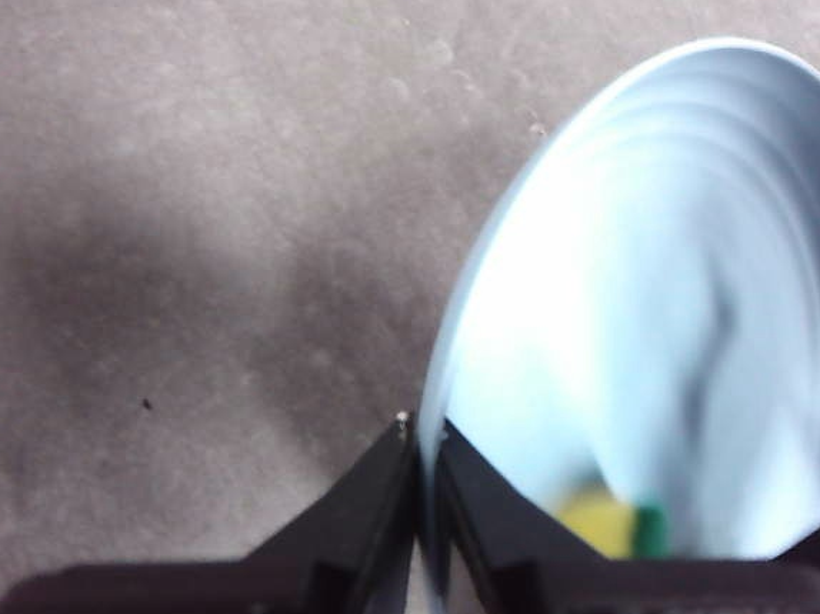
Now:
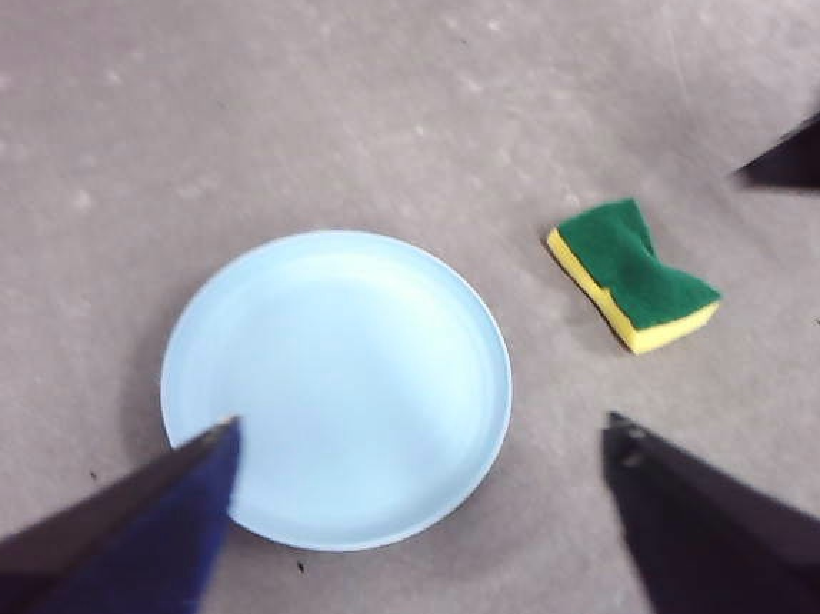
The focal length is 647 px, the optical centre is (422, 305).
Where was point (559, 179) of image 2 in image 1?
[521, 96]
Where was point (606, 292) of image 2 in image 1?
hidden
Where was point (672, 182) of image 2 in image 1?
hidden
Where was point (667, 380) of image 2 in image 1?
hidden
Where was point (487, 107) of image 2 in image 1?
out of view
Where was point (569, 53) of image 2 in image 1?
out of view
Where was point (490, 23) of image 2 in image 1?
out of view
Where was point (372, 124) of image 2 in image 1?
out of view
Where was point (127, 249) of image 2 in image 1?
out of view
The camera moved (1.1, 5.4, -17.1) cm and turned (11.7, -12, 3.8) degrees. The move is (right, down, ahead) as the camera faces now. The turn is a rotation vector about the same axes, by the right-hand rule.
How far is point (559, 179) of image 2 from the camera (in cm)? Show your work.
In image 1: (521, 96)
Lens distortion: small
With the camera's turn undone = (521, 96) rotated by (-11.7, 12, -3.8) degrees = (649, 217)
Shift in x = 649 - 559 = 90 px
Pixels from centre = 649 - 422 = 227 px
Depth = (focal length * move right - pixels from centre * move ahead) / shift = (647 * 1.1 - 227 * (-17.1)) / 90 = (711.7 - (-3881.7)) / 90 = 4593.4 / 90 = 51.0 cm
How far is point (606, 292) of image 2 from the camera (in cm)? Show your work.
In image 1: hidden, so can't triangulate
Depth ~ 43.6 cm
